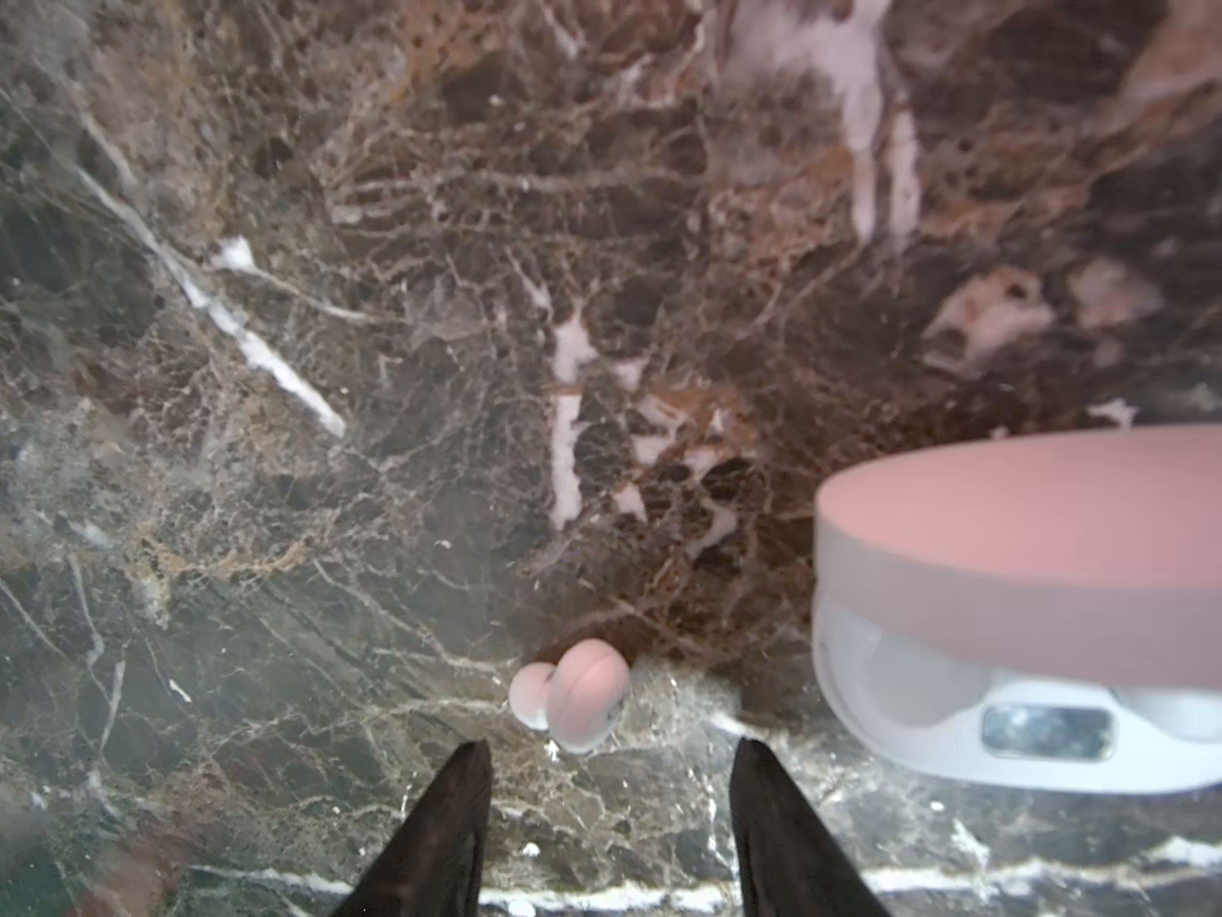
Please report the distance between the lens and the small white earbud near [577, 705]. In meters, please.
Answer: 0.098 m
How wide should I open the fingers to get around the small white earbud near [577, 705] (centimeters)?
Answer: 2.2 cm
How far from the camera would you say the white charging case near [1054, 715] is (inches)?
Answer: 2.9 in
